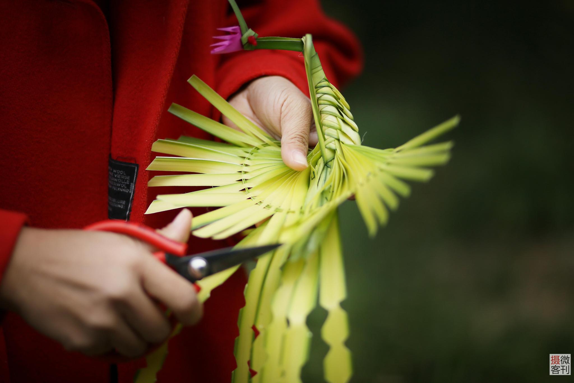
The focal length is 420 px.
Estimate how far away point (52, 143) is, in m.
0.461
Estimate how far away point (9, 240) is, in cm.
30.0
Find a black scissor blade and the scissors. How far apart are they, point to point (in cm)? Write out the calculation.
Black scissor blade: pixel (233, 256), depth ≈ 34.2 cm
Scissors: pixel (178, 250), depth ≈ 33.0 cm
Offset across the image ≈ 4.2 cm
Depth offset = 34.2 − 33.0 = 1.2 cm
Total distance = √(offset across the image² + depth offset²) = √(4.2² + 1.2²) = 4.4 cm
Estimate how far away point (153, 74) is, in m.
0.471
